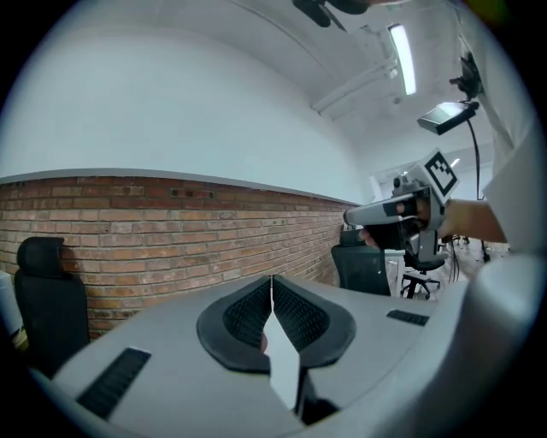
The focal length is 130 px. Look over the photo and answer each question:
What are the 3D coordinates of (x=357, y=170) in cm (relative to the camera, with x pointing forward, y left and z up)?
(250.7, -192.8, 104.2)

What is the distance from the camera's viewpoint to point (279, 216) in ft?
3.317

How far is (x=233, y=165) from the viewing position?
654 mm

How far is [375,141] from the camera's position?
7.553ft

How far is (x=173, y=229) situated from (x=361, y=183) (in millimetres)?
3407

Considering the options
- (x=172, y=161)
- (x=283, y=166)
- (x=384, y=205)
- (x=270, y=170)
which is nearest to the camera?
(x=384, y=205)

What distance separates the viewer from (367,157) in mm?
2518

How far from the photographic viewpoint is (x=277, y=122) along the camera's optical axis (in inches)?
37.23

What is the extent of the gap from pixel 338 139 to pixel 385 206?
102.18 inches

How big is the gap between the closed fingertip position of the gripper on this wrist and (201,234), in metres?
0.656

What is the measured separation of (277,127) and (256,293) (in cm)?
116.6

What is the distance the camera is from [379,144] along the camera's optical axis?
2.247 metres

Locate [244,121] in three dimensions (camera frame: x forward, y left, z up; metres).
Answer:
(0.726, 0.182, 0.624)

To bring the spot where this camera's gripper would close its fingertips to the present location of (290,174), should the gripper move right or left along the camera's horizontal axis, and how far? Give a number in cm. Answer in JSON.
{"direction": "right", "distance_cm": 13.0}

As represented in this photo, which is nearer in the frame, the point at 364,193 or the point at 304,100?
the point at 304,100

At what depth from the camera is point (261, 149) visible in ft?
2.613

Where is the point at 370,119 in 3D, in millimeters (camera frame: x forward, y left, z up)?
(2010, -2158, 2140)

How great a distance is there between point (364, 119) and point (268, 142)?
9.254 feet

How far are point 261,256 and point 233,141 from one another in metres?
0.739

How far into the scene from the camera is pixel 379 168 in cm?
236.3

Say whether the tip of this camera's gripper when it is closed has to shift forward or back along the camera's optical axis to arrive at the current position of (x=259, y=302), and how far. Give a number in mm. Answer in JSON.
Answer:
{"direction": "back", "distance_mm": 20}

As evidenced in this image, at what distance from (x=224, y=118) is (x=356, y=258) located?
59.64 inches

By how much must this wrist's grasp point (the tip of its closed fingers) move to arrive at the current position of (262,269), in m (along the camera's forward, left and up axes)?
(0.735, 0.070, -0.303)

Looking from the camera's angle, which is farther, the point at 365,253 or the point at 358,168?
the point at 358,168

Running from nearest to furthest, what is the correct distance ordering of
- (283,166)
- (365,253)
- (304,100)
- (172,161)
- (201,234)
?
(172,161) < (201,234) < (283,166) < (365,253) < (304,100)

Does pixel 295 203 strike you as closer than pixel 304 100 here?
Yes

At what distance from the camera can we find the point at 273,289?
0.101 m
